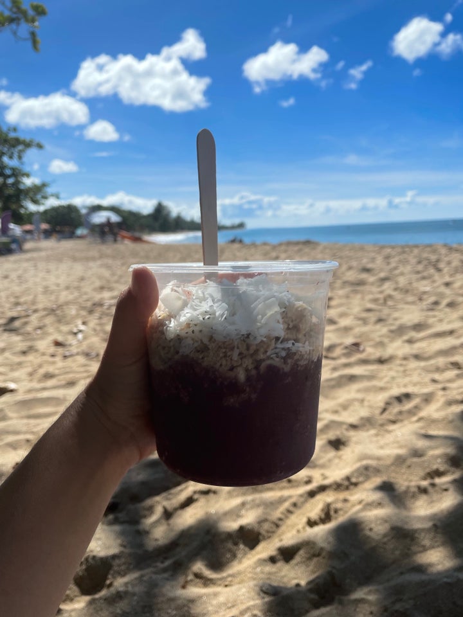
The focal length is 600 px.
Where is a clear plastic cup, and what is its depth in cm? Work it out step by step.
Position in the image: (237, 367)
Opposite edges: (224, 484), (251, 263)
Apparent span = √((251 - 224)² + (484 - 263)²) = 223 px
True span ≈ 12.0 cm
Depth = focal length · true span / apparent span = 600 · 12.0 / 223 = 32.3 cm
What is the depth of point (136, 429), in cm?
39.3
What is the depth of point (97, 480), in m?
0.36
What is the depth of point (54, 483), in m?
0.34
